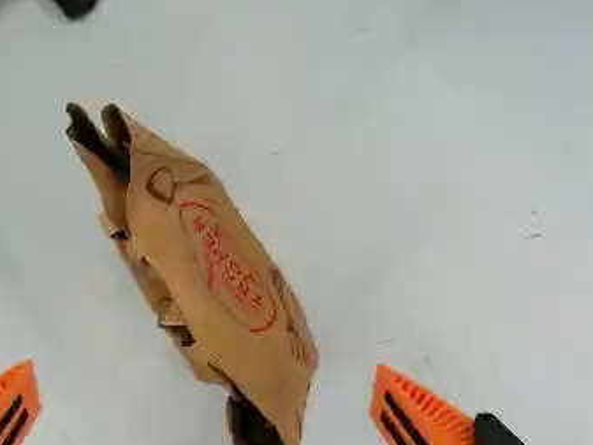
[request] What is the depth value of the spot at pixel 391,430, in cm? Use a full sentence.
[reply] In this image, the depth of the spot at pixel 391,430 is roughly 16.7 centimetres.
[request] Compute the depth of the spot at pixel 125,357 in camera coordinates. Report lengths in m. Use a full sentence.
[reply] The spot at pixel 125,357 appears at a camera distance of 0.600 metres.
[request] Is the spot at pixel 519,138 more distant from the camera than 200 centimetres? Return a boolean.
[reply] False
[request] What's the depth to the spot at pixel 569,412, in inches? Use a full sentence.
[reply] Relative to the camera, the spot at pixel 569,412 sits at a depth of 28.2 inches.
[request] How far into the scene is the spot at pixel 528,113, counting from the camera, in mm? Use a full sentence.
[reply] The camera sees the spot at pixel 528,113 at a depth of 823 millimetres.
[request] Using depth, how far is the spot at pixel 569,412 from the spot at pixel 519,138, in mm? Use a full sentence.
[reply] A string stretched from the spot at pixel 569,412 to the spot at pixel 519,138 would measure 448 millimetres.
